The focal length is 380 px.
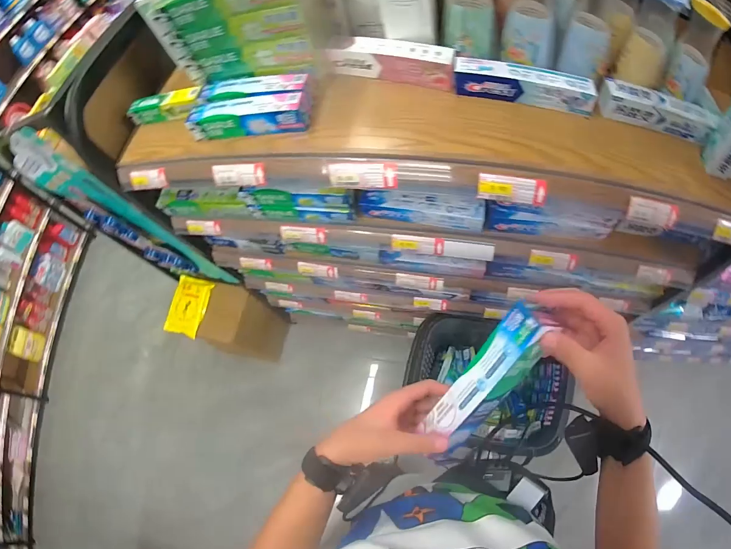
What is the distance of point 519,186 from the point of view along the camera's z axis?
0.457 m

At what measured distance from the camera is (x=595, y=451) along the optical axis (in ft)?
1.015

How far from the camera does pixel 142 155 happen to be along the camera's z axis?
0.576 m

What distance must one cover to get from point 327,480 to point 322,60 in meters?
0.592

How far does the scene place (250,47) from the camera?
0.467 m

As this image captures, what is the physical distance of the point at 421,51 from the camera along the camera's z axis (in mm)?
475

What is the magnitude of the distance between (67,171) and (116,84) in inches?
9.25

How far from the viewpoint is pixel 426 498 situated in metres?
0.431

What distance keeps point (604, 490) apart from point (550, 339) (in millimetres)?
218

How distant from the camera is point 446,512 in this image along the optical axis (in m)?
0.385

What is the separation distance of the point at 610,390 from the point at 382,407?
23.5 centimetres

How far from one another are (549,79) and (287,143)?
1.305ft

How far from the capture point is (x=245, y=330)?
1.281 metres

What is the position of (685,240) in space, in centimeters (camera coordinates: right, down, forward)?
(64.0, -6.9, 53.6)

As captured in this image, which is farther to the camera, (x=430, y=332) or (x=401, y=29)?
(x=430, y=332)

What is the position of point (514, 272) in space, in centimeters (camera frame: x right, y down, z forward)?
(32.4, -0.5, 76.7)

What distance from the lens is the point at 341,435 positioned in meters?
0.376

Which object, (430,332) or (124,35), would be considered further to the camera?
(430,332)

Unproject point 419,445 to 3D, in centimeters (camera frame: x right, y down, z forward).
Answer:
(5.9, 17.6, 35.7)

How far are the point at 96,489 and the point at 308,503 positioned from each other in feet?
6.950
